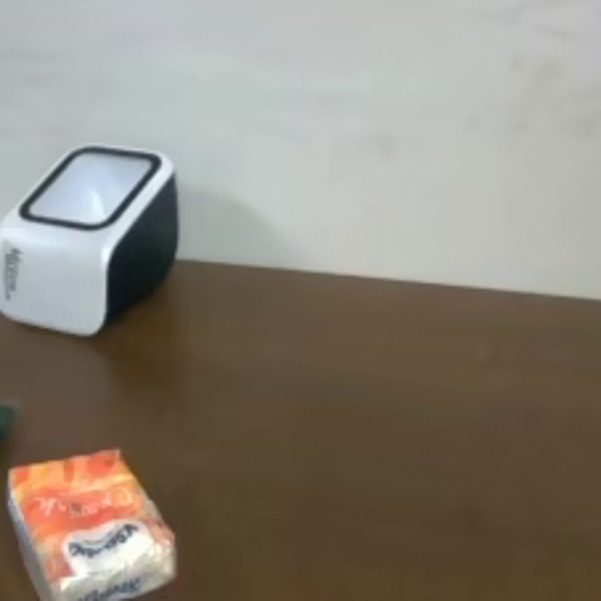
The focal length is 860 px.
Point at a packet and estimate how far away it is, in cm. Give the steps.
Pixel: (96, 536)
Edge pixels: (23, 549), (154, 505)
Size in the image = sqrt((154 - 23)^2 + (549 - 505)^2) = 138 px
True size ≈ 5.4 cm
Distance from the camera = focal length * true size / size in the image = 860 * 5.4 / 138 = 33.7 cm
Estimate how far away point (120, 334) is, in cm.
54.9
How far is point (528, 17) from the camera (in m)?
0.531
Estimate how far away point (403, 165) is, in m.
0.591
